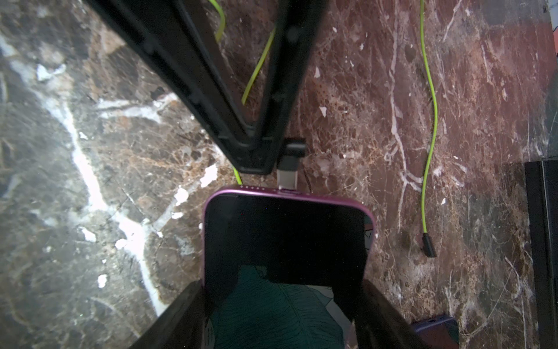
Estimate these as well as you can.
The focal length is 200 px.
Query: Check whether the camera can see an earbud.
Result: nope
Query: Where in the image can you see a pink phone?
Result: 287,236
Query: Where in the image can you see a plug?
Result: 290,162
